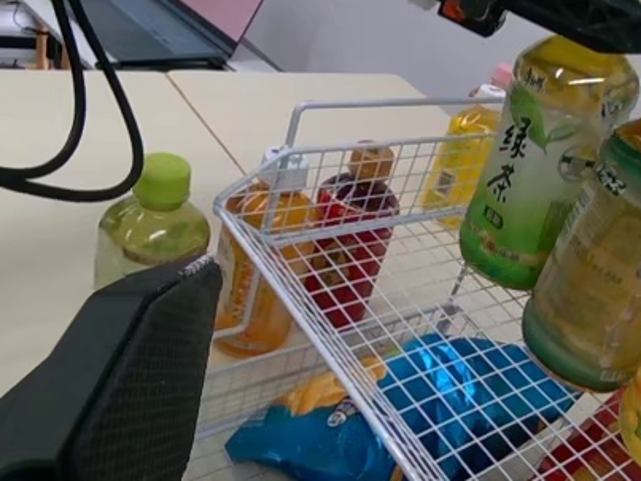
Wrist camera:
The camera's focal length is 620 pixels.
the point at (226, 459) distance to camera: 382 mm
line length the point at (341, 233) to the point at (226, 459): 151 mm
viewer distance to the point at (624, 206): 234 mm
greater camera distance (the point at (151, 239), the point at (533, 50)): the point at (151, 239)
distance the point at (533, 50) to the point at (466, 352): 176 mm
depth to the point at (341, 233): 384 mm
